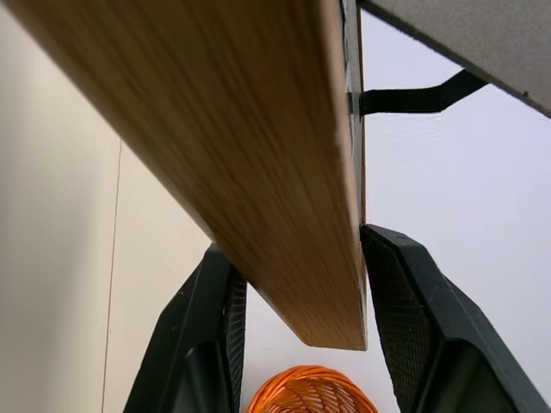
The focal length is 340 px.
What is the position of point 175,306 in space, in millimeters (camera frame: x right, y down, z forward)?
(-18, 19, 64)

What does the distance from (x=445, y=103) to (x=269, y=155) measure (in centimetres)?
11.3

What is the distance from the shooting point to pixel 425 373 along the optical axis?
0.197 ft

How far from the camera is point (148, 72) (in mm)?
38

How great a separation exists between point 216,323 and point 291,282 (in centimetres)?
2.3

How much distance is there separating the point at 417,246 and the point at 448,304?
1.4 cm

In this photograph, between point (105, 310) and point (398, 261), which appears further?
point (105, 310)

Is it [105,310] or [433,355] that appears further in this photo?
[105,310]

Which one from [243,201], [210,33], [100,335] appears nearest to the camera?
[210,33]

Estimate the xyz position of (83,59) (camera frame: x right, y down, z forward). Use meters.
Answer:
(-0.021, -0.016, 0.038)

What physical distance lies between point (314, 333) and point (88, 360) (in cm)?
19.7

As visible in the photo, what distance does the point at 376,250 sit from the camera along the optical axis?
77 mm

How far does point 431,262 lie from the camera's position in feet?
0.224

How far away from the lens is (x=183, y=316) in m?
0.062

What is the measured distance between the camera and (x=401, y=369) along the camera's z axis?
0.069 m

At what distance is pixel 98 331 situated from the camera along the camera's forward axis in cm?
24.4

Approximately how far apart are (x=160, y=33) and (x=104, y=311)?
264mm

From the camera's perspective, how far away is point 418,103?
0.140 meters

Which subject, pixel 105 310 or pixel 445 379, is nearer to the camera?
pixel 445 379

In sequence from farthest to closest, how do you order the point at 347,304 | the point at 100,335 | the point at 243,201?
1. the point at 100,335
2. the point at 347,304
3. the point at 243,201

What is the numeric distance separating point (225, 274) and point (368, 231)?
1.42 inches

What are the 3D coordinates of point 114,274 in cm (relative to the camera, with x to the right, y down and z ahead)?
(-12.4, 5.4, 26.9)

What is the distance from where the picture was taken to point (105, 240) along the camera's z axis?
266 mm
